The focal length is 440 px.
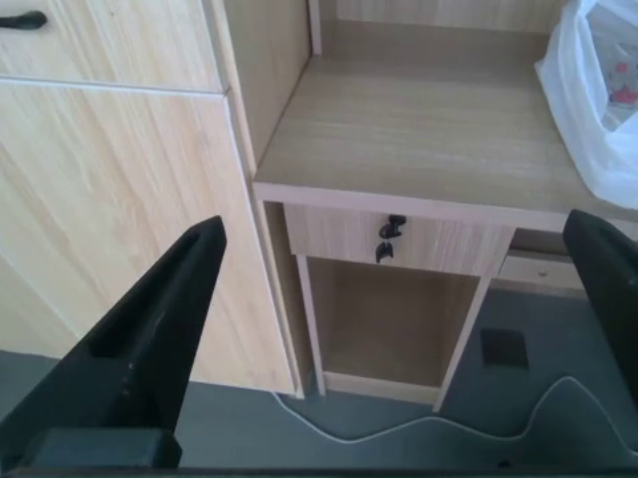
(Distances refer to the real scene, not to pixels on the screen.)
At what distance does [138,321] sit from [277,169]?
406mm

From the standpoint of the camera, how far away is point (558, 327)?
3.260 ft

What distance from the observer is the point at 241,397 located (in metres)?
0.933

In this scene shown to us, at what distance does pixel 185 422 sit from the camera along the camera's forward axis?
91.1 cm

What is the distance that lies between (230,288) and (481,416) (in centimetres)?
61.4

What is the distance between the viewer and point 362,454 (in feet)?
2.799

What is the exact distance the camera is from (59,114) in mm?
452

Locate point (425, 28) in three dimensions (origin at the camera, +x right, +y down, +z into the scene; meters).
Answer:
(0.173, -0.338, 0.691)

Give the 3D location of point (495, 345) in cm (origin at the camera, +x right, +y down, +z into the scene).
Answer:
(41.0, 24.9, 97.3)

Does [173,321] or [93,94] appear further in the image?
[93,94]

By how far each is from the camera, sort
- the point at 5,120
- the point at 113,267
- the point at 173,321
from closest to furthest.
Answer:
1. the point at 173,321
2. the point at 5,120
3. the point at 113,267

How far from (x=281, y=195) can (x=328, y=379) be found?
529 millimetres

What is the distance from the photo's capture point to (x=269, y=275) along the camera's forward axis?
594 mm

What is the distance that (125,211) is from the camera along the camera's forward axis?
1.779 feet

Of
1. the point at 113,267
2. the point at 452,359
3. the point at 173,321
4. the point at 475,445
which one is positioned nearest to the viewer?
the point at 173,321

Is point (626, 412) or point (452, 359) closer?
point (452, 359)

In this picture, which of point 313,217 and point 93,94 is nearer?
point 93,94

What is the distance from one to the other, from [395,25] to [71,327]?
2.481 feet

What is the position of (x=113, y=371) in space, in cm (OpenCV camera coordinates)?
(-3.6, 2.4, 8.0)

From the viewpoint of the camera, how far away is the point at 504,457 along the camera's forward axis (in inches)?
33.33

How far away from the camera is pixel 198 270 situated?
0.114m

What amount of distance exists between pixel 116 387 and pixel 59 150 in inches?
19.29

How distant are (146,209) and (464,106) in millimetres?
416
